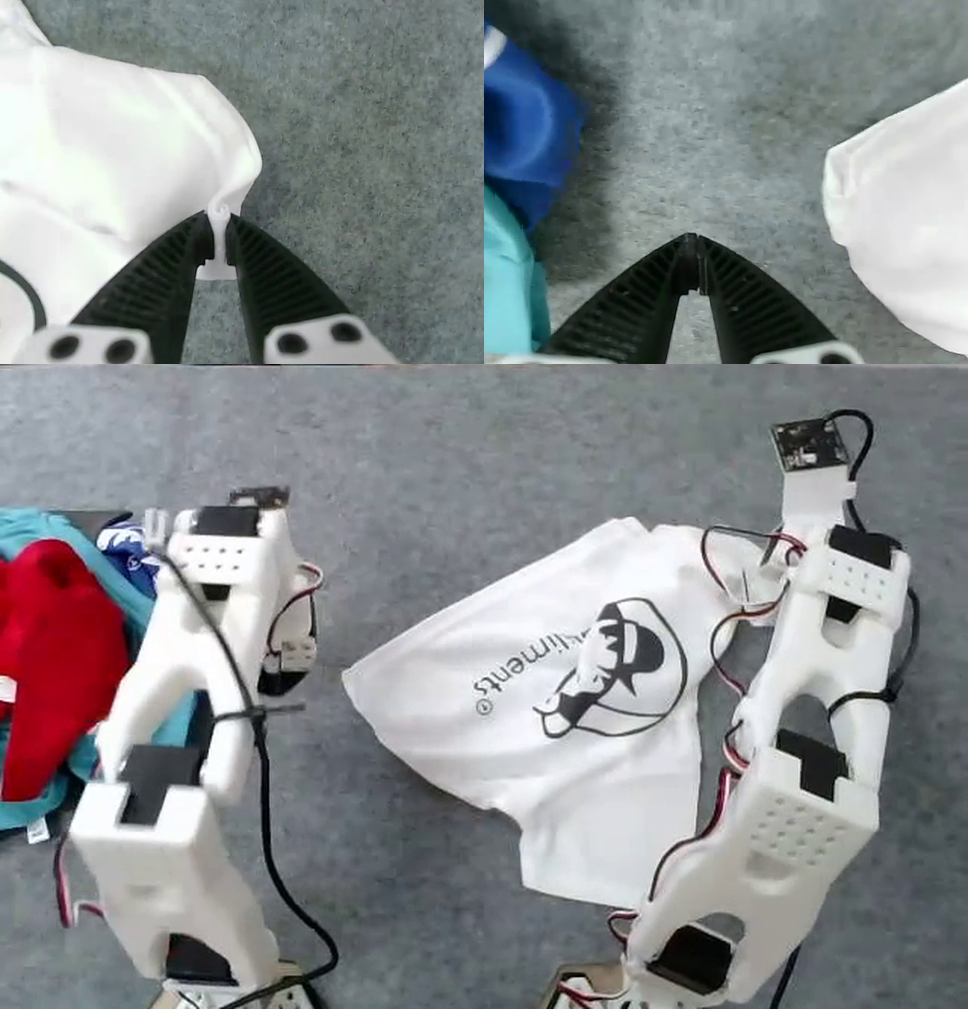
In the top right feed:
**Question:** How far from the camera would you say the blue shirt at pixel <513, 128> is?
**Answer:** About 4.2 inches

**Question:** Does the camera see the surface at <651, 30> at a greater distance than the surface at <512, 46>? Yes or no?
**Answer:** Yes

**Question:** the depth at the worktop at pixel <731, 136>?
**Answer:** About 5.7 inches

